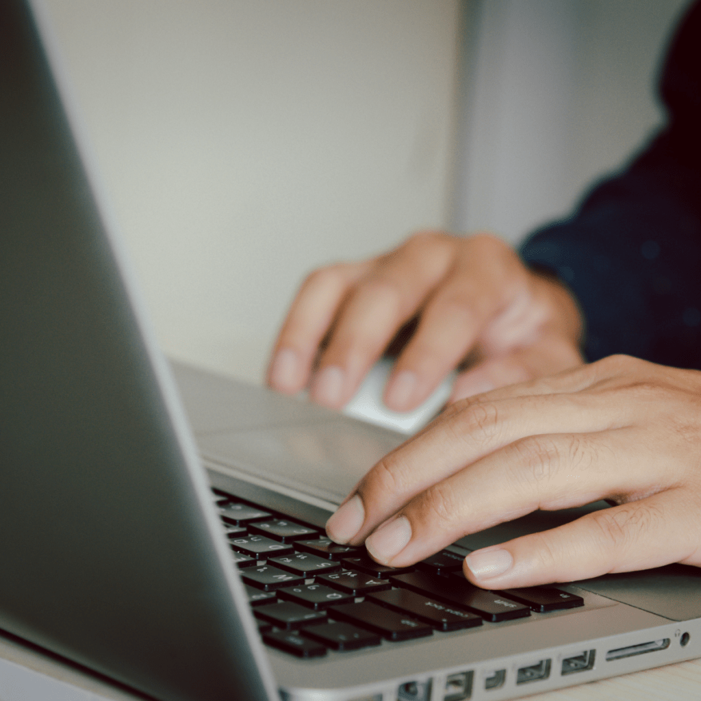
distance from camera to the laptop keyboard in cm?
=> Somewhere near 34.9 centimetres.
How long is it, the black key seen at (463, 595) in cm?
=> Best guess, 4.1 centimetres.
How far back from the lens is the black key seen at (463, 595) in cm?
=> Somewhere near 35.3 centimetres.
